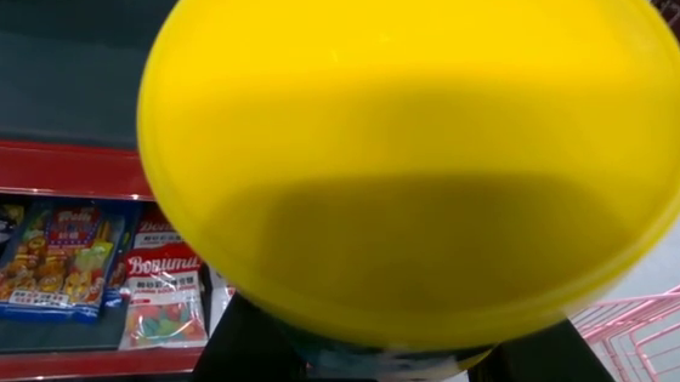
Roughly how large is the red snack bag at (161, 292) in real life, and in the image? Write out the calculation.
True size ≈ 16.1 cm
Edges: (160, 248), (163, 346)
Size in the image = √((163 − 160)² + (346 − 248)²) = 98 px
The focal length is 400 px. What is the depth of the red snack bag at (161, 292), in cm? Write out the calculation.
Distance = focal length × true size ÷ size in the image = 400 × 16.1 ÷ 98 = 65.7 cm
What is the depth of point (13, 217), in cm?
67.1
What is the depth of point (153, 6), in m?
0.458
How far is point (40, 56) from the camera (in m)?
0.357
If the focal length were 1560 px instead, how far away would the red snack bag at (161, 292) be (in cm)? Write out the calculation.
Distance = focal length × true size ÷ size in the image = 1560 × 16.1 ÷ 98 = 256.3 cm
